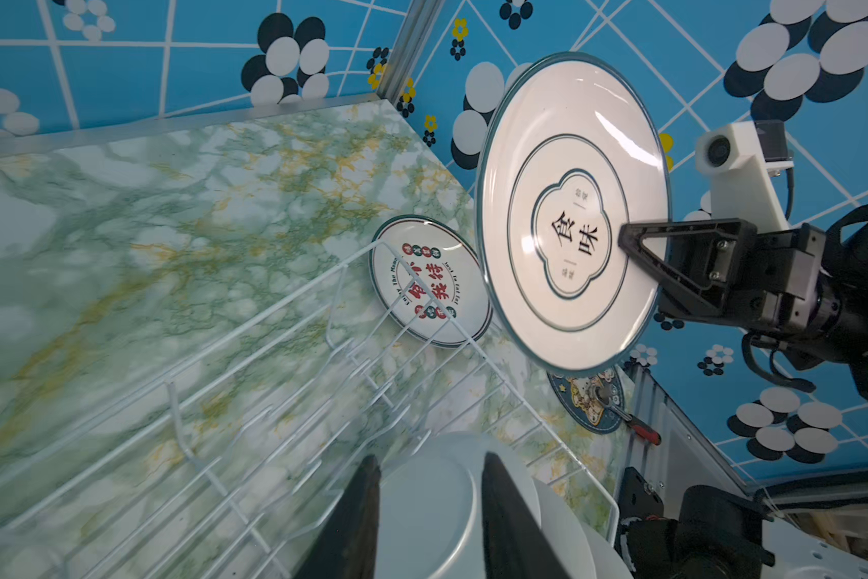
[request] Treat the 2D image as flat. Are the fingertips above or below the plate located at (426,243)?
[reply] The fingertips appear below the plate located at (426,243) in the 2D image.
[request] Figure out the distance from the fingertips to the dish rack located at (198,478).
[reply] My estimate: 27.2 cm.
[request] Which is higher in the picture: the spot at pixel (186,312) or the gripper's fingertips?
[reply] In the picture, the spot at pixel (186,312) appears higher than the gripper's fingertips.
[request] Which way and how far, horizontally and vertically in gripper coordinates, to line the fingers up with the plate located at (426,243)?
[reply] Move the gripper 0.2 cm to the right and 10.9 cm down.
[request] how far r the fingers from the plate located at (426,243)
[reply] It measures 44.0 cm.
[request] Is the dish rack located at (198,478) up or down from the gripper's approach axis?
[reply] You'd move down.
